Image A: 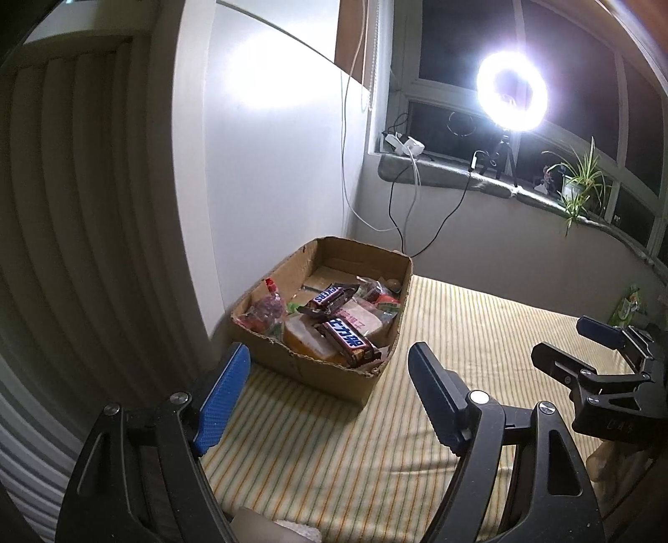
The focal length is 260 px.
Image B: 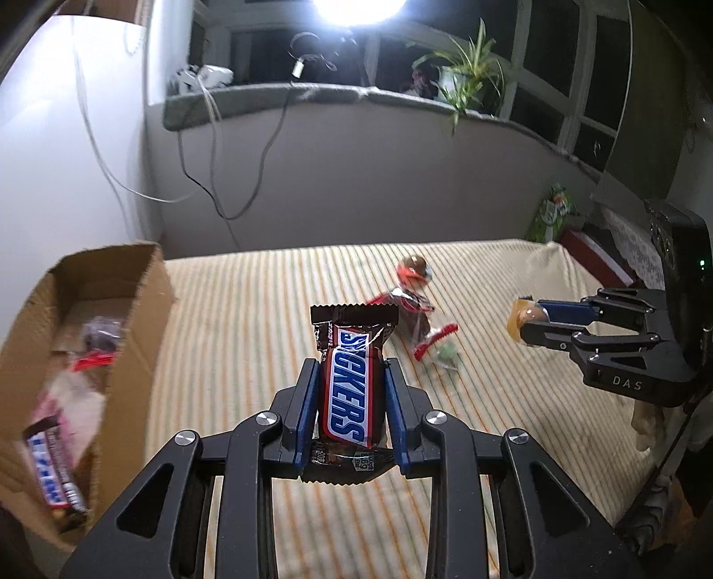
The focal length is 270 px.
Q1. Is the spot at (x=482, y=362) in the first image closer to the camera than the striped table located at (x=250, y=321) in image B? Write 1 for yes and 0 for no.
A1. 0

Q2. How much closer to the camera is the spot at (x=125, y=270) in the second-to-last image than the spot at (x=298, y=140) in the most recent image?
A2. 27.9 centimeters

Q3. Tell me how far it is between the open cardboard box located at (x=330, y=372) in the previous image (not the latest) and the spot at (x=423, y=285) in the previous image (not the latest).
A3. 30.2 centimeters

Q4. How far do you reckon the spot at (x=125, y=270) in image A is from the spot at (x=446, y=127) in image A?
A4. 159.2 centimeters

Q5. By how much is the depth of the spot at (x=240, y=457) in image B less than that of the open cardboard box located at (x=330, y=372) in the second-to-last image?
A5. 16.4 centimeters

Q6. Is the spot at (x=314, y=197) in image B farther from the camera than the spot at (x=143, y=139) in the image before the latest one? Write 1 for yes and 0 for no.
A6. 1

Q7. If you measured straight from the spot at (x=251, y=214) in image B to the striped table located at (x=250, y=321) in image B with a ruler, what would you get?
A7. 44.5 centimeters

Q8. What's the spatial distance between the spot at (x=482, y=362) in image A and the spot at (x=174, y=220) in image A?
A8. 39.6 centimeters

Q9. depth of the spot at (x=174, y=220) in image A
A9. 17.6 centimeters

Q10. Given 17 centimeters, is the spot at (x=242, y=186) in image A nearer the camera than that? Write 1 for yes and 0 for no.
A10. 0

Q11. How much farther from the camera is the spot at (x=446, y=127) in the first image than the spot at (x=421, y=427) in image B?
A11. 112.5 centimeters

